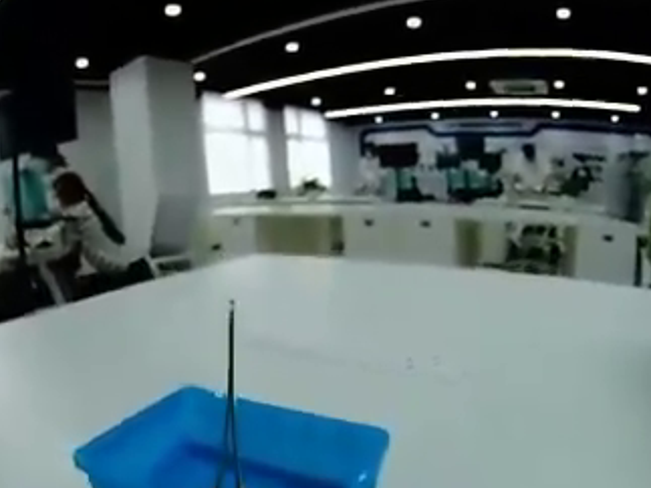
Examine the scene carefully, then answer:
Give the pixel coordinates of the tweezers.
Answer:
(228, 357)

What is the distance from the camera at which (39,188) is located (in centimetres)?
155.1

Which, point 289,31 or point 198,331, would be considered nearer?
point 198,331

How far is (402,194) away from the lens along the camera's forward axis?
5.613 metres

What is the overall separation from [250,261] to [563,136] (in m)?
5.205

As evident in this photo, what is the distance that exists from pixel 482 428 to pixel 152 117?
431.7 cm

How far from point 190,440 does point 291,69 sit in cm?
546.9

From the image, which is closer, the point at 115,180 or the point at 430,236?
the point at 430,236

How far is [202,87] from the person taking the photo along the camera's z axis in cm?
521.5

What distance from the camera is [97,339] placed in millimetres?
544

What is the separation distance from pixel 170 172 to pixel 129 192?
0.506 m

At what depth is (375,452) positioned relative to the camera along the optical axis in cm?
24.1

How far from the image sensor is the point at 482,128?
17.145 ft

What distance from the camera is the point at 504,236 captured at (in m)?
4.057

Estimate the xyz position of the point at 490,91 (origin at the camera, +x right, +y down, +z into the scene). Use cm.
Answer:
(229.5, -203.1, 519.2)

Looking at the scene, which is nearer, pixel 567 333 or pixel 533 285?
pixel 567 333

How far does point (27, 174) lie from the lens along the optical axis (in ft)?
5.067

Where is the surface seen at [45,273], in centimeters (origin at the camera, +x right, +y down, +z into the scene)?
(-151.8, 13.5, 197.0)
